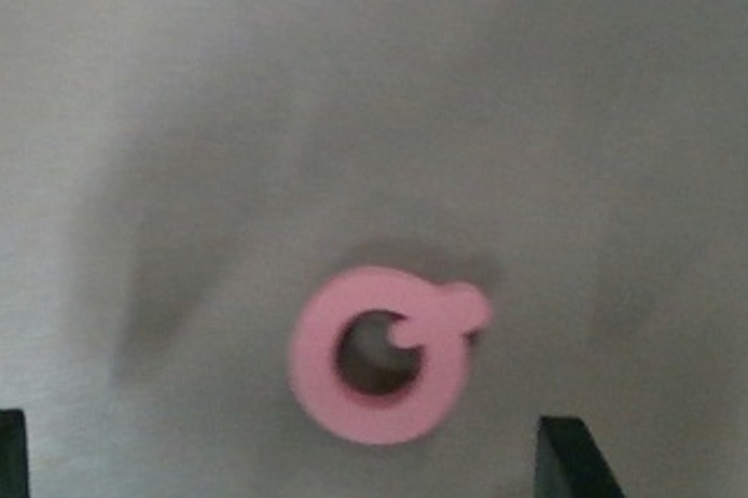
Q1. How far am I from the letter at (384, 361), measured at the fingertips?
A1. roughly 0.03 meters

